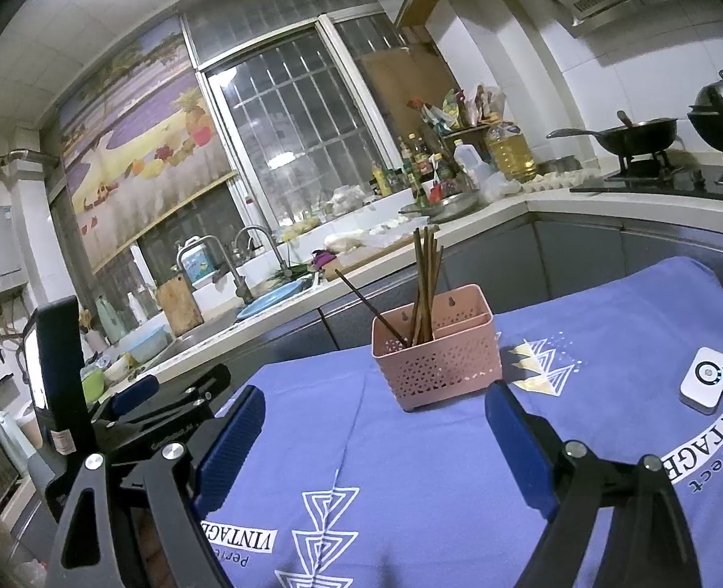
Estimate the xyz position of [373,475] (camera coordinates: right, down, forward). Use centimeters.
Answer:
(1.2, 22.4, 33.6)

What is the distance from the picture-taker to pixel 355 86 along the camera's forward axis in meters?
1.286

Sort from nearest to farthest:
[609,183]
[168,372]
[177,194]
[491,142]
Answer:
[609,183] → [168,372] → [491,142] → [177,194]

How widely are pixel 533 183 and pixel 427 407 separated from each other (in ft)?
3.047

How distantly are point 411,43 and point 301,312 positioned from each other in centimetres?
153.4

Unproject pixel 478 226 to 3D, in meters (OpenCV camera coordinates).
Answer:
(0.358, -0.210, 0.885)

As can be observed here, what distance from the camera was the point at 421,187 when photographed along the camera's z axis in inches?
51.98

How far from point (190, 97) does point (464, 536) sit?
1871 millimetres

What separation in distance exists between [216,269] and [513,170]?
137.0cm

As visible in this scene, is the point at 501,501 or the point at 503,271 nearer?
the point at 501,501

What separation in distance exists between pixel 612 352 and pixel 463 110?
1.207 m

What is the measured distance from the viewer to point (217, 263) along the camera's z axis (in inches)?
54.55

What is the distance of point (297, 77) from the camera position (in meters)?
1.385

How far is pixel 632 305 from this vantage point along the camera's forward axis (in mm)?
365

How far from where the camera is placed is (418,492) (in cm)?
28.7

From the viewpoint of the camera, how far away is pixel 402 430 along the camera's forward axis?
0.391 m

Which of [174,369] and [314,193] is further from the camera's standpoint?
[314,193]

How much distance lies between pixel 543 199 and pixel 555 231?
107 mm

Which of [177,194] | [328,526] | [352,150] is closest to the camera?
[328,526]

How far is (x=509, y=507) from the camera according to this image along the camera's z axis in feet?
0.723

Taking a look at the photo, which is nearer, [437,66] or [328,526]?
[328,526]

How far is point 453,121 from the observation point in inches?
44.56

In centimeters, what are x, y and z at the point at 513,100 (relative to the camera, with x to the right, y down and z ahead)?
(64.0, -84.6, 101.6)
